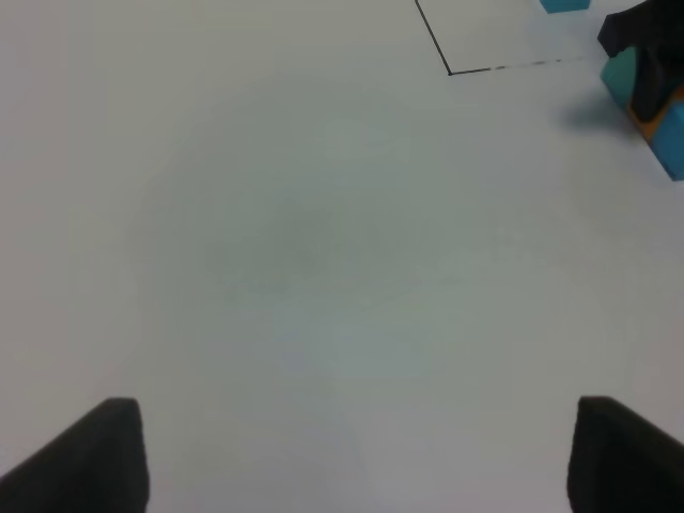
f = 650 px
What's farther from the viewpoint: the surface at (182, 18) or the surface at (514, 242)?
The surface at (182, 18)

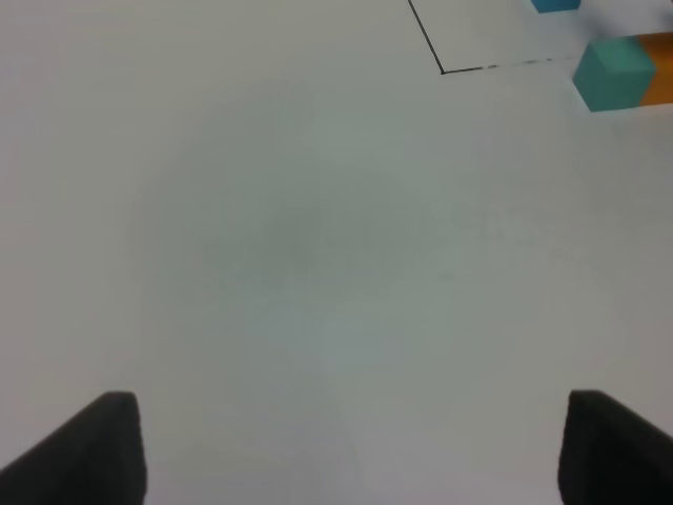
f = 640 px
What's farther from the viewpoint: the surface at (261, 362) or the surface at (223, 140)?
The surface at (223, 140)

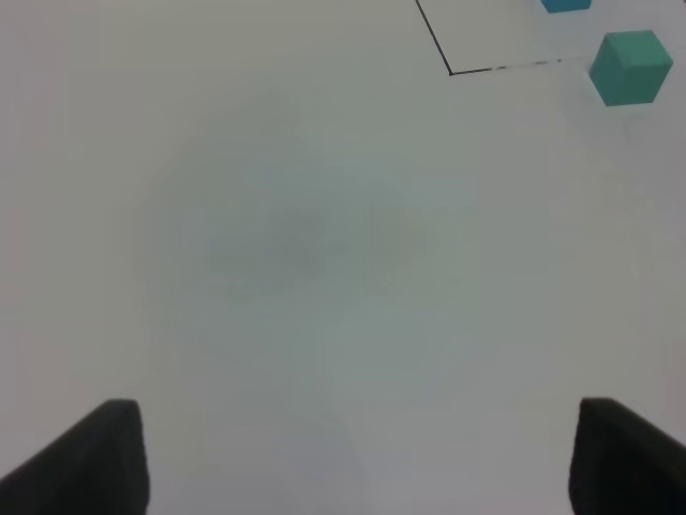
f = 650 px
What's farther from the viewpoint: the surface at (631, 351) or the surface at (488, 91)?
The surface at (488, 91)

